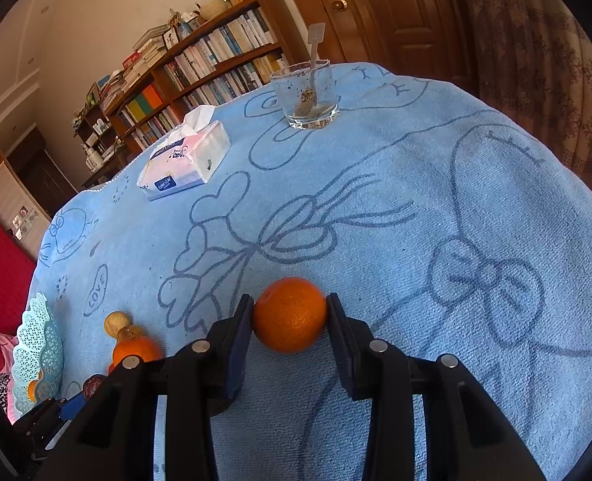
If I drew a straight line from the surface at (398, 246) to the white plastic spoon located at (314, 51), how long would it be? The distance is about 10.6 inches.
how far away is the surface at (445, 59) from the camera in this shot Estimated at 29.3 inches.
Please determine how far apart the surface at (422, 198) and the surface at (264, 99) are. Just about 13.8 inches.
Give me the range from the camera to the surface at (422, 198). Estimated at 5.9 inches.
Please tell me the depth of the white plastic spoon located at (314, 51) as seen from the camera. Its depth is about 9.4 inches.
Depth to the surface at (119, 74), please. It's about 40.8 inches away.
